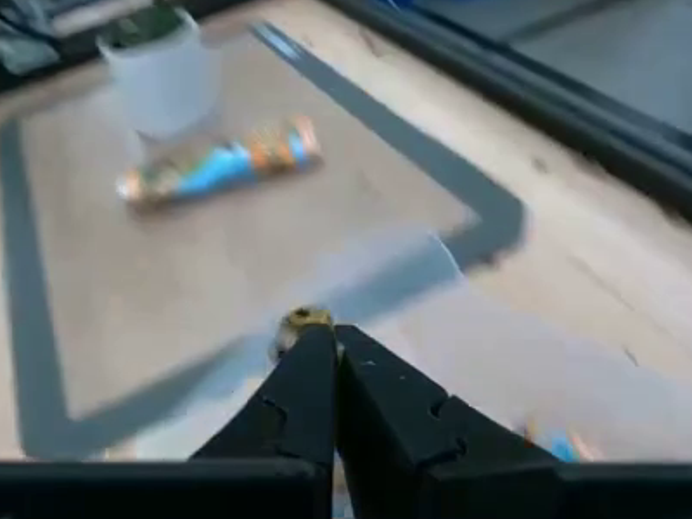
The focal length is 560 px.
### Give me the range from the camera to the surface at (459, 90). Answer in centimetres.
43.3 centimetres

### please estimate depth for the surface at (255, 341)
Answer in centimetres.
28.7 centimetres

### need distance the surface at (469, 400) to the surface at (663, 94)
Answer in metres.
1.937 metres

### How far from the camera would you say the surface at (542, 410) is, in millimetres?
244 millimetres

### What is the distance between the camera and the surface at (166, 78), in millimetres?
406 millimetres

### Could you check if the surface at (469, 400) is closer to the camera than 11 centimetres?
no

